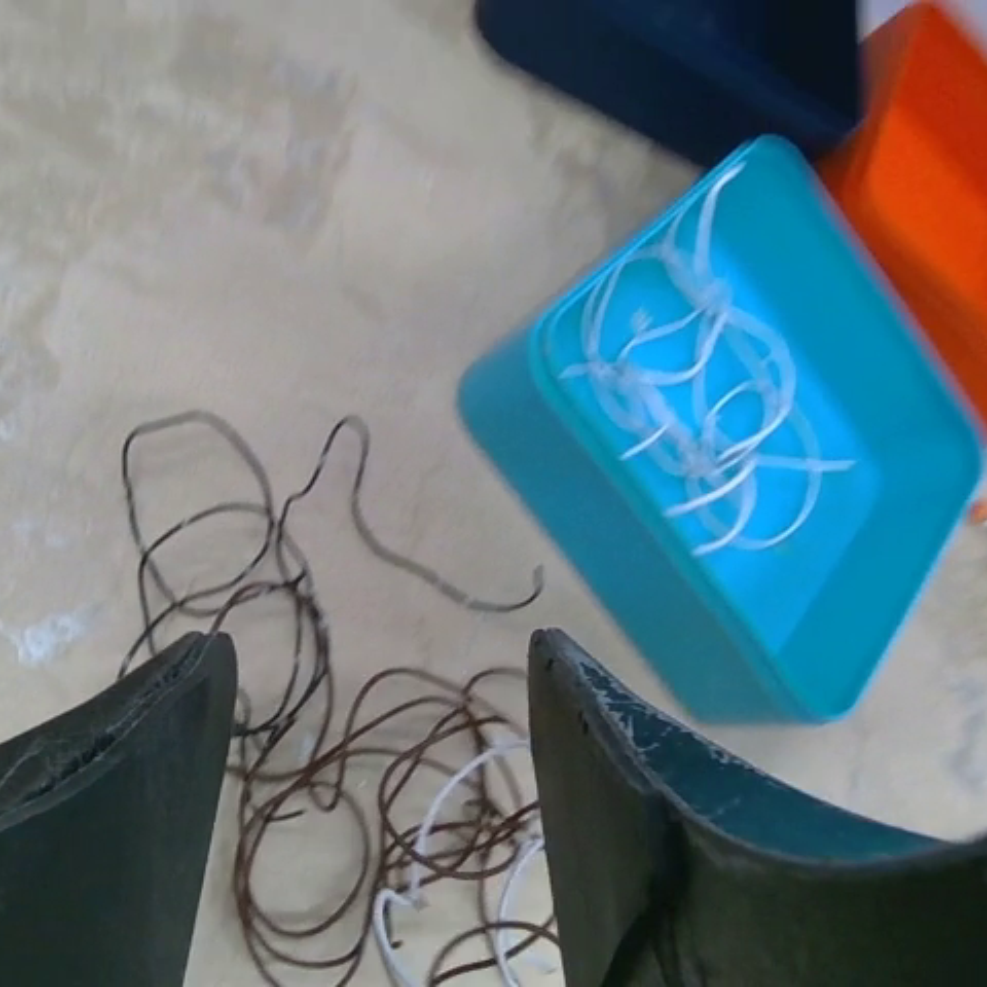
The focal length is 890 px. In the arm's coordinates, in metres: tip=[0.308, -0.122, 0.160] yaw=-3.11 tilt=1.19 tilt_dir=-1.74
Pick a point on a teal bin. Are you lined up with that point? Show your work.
Teal bin: at (589, 545)
Where the gripper would land if it went straight down: (179, 711)
Error right in the picture ≈ 0.143 m
Error up in the picture ≈ 0.067 m
Picture right, in the arm's axes = (cos(yaw), sin(yaw)) = (cos(-3.11), sin(-3.11)) = (-1.000, -0.032)
Picture up, in the arm's axes = (-sin(yaw), cos(yaw)) = (0.032, -1.000)
Move = error right * picture right + error up * picture up = 0.143 * (-1.000, -0.032) + 0.067 * (0.032, -1.000) = (-0.141, -0.072) m
New position = tip + move = (0.308, -0.122) + (-0.141, -0.072) = (0.167, -0.194) m
Length of the move = sqrt((-0.141)^2 + (-0.072)^2) = 0.158 m
Lined up (within 0.02 m)? 0.158 >= 0.02, so no
